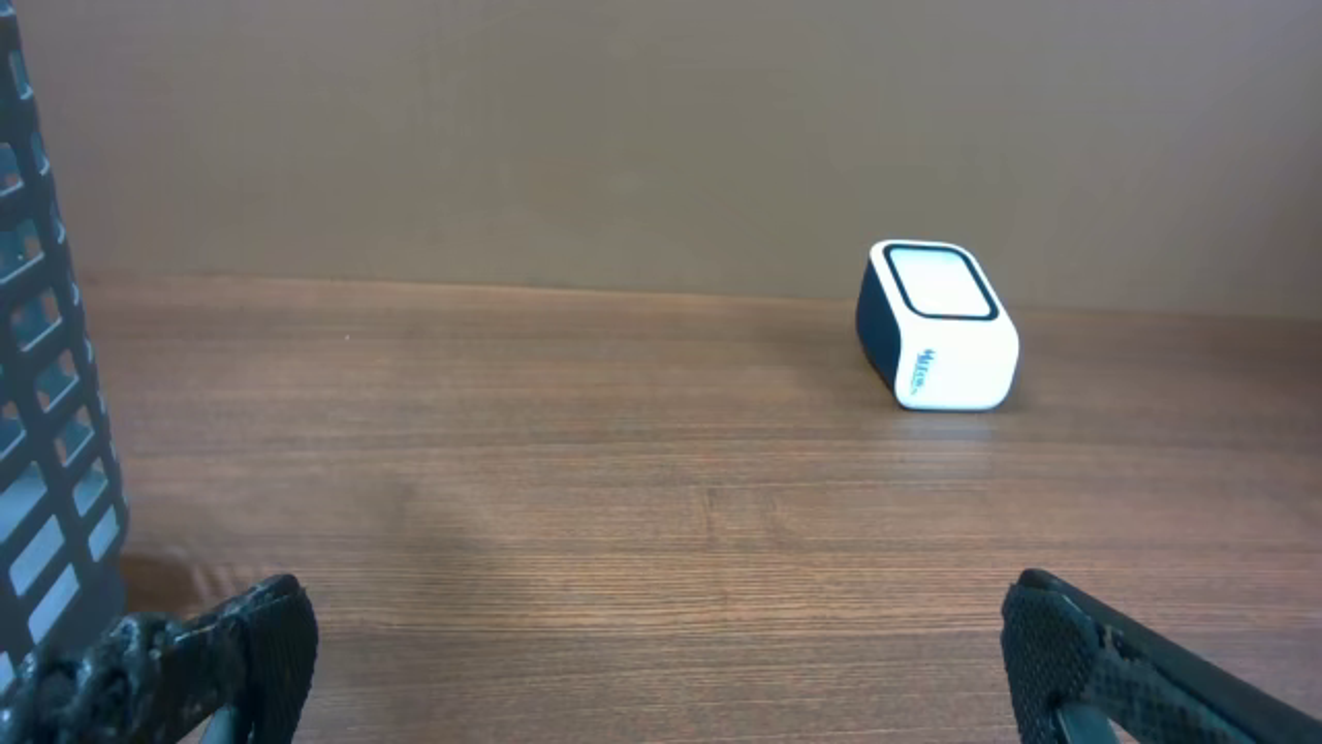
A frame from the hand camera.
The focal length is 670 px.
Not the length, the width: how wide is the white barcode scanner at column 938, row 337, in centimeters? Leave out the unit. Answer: 11.0
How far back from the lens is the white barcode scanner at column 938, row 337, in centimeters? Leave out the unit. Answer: 45.8
